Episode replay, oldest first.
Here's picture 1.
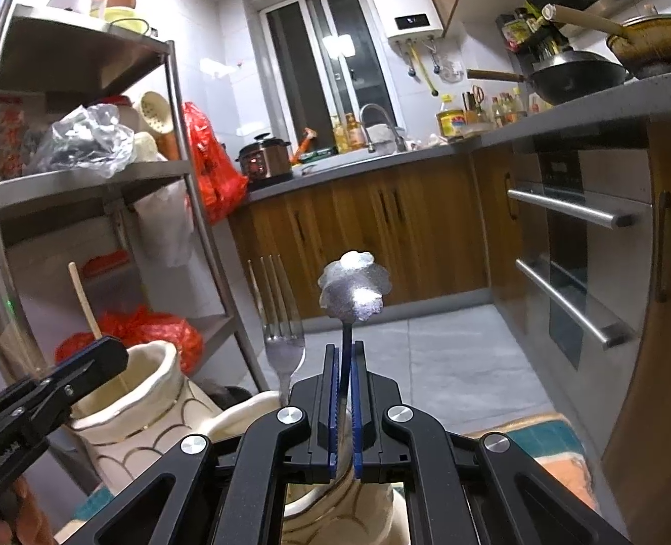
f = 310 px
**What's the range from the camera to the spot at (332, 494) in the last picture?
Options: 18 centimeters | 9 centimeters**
9 centimeters

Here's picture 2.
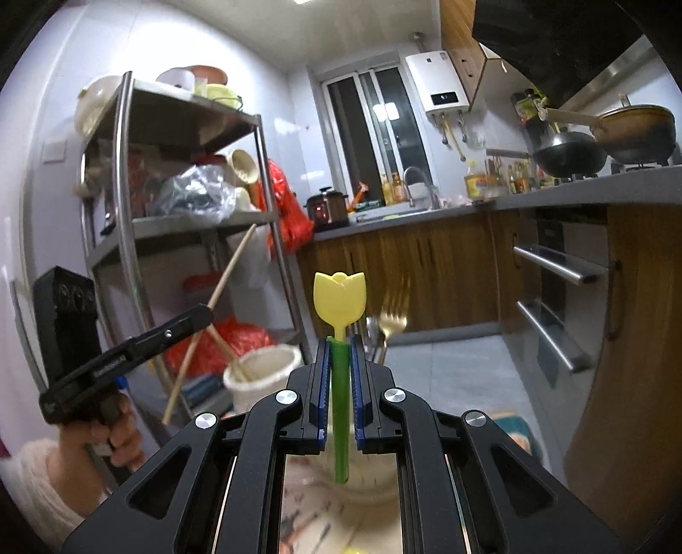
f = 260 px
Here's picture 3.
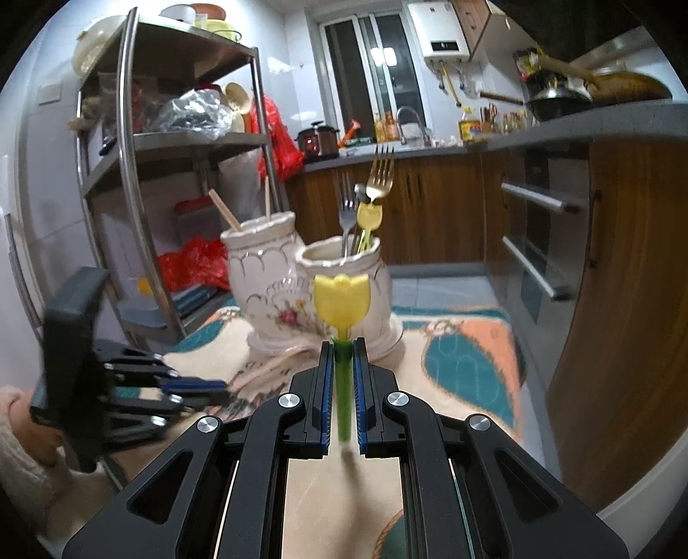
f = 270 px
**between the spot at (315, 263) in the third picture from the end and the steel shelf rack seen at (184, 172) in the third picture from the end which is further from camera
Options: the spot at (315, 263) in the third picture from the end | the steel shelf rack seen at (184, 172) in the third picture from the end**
the spot at (315, 263) in the third picture from the end

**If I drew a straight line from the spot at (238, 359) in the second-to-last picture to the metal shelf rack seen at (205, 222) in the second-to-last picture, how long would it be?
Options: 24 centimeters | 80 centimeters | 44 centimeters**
44 centimeters

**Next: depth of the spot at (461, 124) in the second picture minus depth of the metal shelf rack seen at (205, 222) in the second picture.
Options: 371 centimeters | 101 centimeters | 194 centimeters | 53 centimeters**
101 centimeters

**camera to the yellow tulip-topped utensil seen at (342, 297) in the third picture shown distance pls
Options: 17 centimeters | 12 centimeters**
12 centimeters

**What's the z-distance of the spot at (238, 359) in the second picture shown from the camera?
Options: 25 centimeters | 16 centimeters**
25 centimeters

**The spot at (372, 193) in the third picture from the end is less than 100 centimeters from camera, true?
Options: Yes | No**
No

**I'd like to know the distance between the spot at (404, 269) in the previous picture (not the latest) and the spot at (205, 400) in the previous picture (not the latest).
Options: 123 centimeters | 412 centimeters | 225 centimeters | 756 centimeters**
123 centimeters

